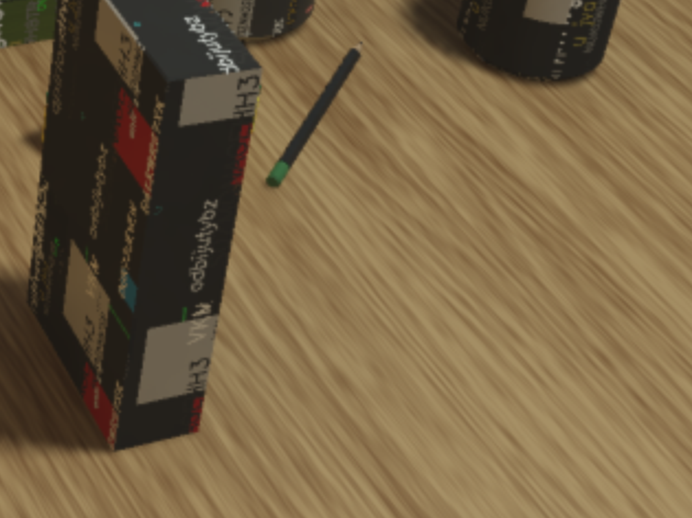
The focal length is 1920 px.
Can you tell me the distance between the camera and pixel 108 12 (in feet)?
2.113

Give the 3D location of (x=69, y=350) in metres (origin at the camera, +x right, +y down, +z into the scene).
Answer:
(-0.106, 0.035, 0.735)

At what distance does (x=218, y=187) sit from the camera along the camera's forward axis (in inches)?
25.70

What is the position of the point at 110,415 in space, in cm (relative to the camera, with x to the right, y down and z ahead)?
(-8.6, 5.8, 70.8)

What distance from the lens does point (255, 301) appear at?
79.6cm

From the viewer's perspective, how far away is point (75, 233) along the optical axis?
0.707 metres

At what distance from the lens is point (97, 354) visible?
709 millimetres

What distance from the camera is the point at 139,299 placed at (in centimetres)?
66.8

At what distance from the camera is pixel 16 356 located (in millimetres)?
744

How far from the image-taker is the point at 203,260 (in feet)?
2.202

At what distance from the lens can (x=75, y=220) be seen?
2.314 ft
